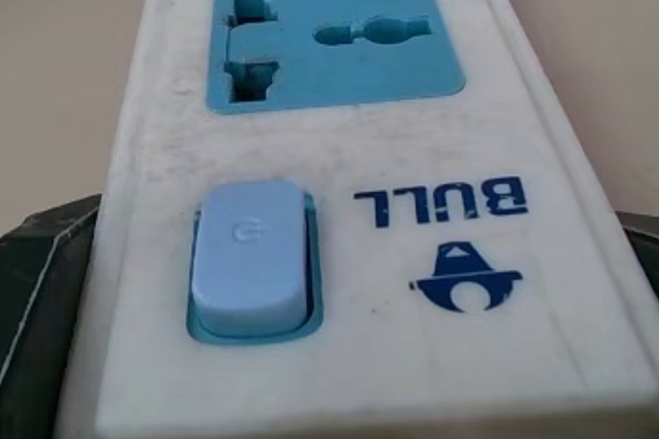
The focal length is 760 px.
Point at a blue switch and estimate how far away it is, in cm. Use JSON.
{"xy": [248, 254], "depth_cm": 6.9}
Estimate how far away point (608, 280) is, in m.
0.067
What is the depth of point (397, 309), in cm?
6.7
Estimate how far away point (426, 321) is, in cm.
6.6
